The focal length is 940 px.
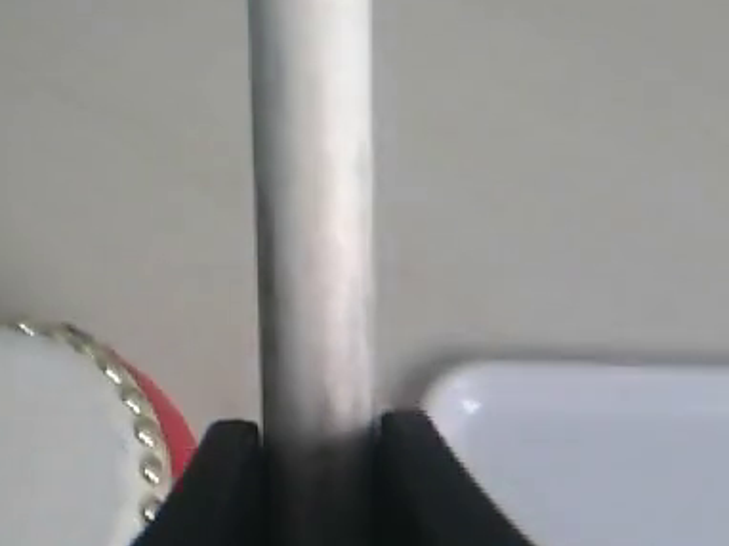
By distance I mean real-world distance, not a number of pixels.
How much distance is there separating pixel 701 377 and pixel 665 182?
102mm

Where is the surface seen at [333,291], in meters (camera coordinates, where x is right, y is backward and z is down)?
(-0.003, -0.103, 0.002)

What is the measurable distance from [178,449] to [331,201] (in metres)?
0.230

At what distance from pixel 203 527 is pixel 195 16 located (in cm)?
45.6

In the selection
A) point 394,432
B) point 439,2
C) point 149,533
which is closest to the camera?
point 149,533

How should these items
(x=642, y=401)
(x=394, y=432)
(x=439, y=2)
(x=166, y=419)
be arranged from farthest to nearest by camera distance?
(x=439, y=2), (x=642, y=401), (x=166, y=419), (x=394, y=432)

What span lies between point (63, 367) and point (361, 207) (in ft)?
0.724

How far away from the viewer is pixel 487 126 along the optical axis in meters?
0.482

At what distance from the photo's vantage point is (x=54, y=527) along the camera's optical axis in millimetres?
277

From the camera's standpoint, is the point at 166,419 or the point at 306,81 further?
the point at 166,419

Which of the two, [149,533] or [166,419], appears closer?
[149,533]

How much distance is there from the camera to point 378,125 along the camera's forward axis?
1.576 feet

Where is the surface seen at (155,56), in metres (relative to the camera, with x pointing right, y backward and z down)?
(-0.112, -0.494, -0.116)

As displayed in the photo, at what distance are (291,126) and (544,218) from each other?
0.369 meters

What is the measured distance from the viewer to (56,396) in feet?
0.966

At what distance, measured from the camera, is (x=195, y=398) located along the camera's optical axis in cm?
40.5

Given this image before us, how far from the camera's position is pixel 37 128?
0.470 meters

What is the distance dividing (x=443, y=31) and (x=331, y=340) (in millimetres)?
432

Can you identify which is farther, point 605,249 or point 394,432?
point 605,249

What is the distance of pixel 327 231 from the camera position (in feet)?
0.335

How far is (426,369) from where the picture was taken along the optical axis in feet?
1.371

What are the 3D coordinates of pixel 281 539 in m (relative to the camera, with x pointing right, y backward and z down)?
(-0.009, -0.107, 0.030)

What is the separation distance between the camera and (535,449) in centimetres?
40.2
